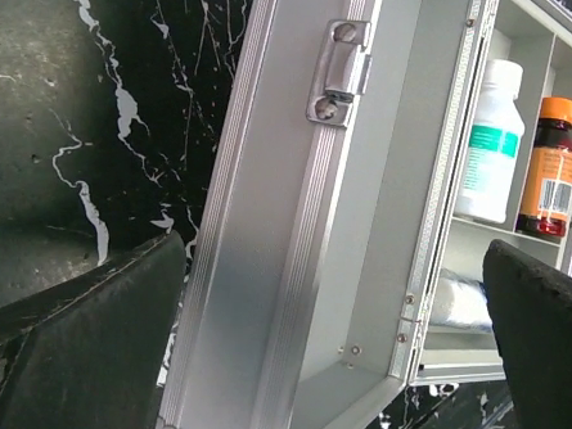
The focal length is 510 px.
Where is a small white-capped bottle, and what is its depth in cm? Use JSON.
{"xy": [498, 127], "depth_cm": 30.1}
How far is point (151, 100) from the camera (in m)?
0.294
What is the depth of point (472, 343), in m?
0.327
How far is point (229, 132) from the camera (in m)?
0.148
